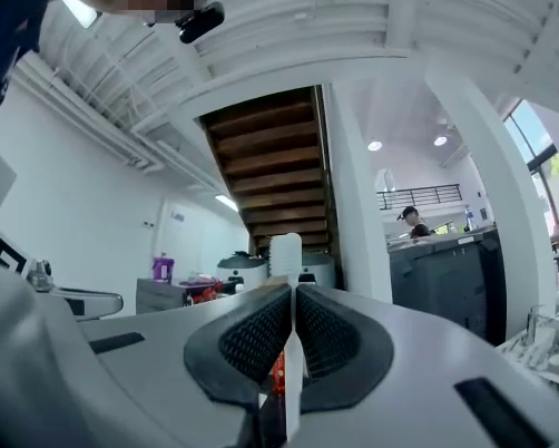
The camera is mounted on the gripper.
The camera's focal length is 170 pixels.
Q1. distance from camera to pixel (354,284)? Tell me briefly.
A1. Somewhere near 1.21 m.

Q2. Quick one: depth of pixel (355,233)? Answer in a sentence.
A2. It's about 1.00 m away.

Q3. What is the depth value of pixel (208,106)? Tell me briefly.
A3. Roughly 1.29 m.

